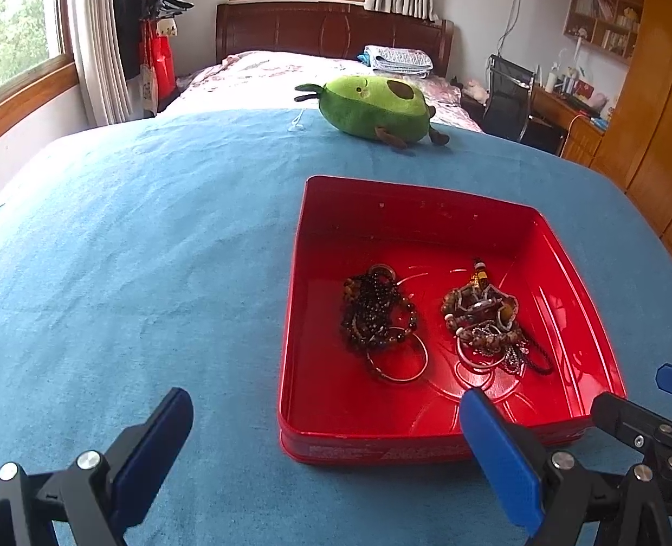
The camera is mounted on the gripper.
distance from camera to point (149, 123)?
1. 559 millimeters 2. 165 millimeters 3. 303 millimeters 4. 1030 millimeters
1
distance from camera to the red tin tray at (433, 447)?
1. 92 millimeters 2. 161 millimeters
2
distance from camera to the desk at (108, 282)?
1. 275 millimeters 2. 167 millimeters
1
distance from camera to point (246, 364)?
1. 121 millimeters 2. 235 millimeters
2
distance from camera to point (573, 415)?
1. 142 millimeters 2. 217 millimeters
2
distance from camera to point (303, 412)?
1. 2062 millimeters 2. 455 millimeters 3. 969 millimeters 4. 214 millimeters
4
